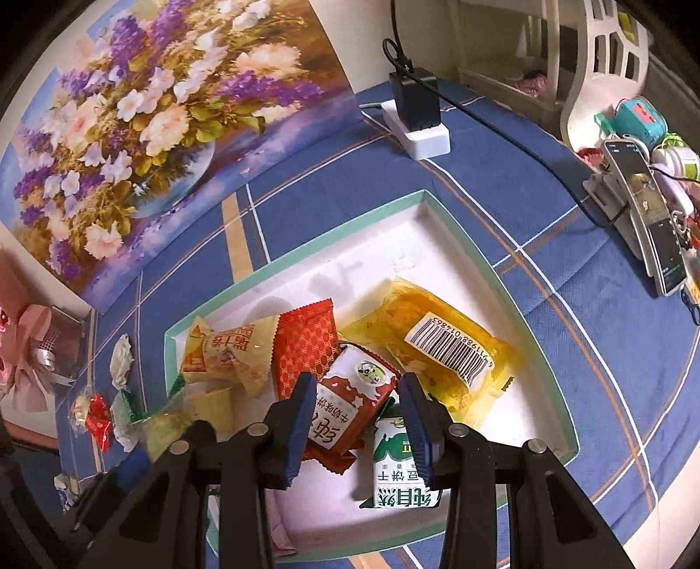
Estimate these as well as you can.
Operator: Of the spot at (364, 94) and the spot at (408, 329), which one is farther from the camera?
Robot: The spot at (364, 94).
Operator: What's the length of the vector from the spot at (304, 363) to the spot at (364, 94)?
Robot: 449 millimeters.
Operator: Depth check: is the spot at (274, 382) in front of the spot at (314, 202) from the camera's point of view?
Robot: Yes.
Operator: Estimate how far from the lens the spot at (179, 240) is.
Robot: 343 millimeters.
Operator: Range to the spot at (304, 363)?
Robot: 198 millimeters.
